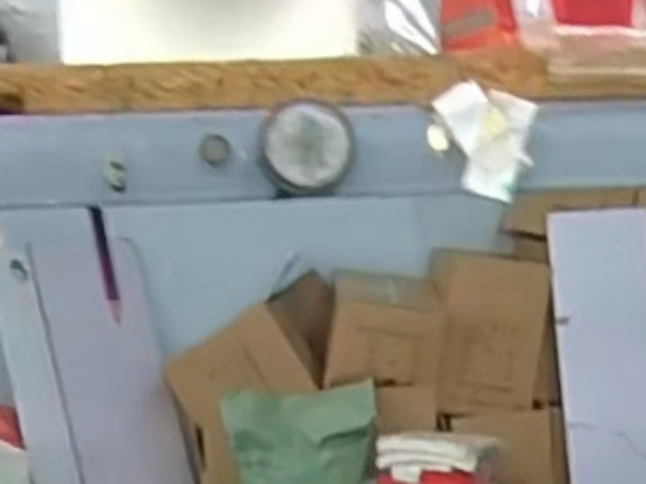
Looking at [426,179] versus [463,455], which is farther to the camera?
[463,455]

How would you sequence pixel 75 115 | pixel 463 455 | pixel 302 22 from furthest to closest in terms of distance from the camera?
pixel 463 455 → pixel 302 22 → pixel 75 115

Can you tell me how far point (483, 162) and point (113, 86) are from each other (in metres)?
0.123

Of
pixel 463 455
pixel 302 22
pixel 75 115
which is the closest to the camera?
pixel 75 115

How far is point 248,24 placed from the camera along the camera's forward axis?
37.2 cm

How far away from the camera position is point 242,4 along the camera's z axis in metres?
0.368

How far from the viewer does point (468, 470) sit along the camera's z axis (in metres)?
2.848

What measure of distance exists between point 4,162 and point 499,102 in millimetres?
162

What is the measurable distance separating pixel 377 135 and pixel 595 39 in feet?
0.275

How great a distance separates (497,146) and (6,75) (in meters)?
0.161

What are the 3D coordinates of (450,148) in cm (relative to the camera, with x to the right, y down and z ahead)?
(4.2, -3.1, 34.8)

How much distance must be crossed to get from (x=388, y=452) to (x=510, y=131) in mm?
2572

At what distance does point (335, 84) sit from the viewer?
0.349 m

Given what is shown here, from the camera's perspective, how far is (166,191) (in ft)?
1.138

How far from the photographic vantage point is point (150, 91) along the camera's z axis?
34.5 cm

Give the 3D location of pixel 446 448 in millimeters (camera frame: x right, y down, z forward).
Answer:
(338, 563, 2858)

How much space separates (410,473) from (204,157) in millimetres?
2607

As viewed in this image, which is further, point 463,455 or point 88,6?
point 463,455

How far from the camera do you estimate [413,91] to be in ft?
1.152

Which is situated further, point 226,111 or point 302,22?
point 302,22

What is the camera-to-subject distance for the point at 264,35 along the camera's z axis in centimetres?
37.7

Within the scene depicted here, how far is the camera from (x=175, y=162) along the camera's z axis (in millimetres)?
347

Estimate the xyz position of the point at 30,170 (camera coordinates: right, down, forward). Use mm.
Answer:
(-95, -23, 344)
